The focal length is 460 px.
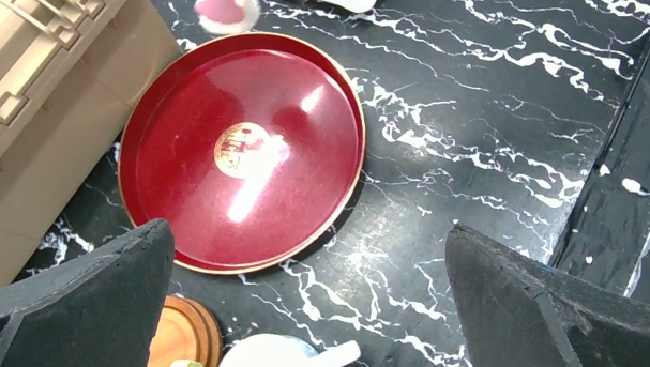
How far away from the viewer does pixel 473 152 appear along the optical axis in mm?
512

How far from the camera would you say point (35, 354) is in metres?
0.076

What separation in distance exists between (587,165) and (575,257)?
99 mm

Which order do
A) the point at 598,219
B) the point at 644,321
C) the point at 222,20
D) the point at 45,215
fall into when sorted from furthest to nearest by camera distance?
the point at 45,215
the point at 598,219
the point at 222,20
the point at 644,321

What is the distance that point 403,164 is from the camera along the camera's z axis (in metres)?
0.522

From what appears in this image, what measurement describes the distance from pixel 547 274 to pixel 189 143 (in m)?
0.526

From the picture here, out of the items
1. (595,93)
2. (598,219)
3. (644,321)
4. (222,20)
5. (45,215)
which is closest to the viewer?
(644,321)

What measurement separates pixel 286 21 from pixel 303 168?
21.2cm

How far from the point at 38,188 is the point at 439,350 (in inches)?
18.41

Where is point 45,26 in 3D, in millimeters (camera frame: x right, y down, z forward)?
(-262, -148, 422)

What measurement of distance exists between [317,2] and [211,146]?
23.7 cm

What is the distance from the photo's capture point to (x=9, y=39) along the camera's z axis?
40.2 centimetres

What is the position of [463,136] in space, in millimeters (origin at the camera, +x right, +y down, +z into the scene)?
(154, -53, 519)

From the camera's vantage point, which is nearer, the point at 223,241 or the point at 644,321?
the point at 644,321

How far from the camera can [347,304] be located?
48.6cm

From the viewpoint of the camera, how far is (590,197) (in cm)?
47.8

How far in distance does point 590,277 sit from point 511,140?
0.520ft

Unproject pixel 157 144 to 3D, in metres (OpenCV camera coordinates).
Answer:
(-0.211, -0.049, 0.580)

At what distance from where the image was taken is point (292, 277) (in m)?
0.504

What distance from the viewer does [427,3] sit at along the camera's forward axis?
0.579 m

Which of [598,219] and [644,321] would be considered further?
[598,219]

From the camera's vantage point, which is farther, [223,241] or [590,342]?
[223,241]

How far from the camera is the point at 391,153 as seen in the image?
1.731 ft
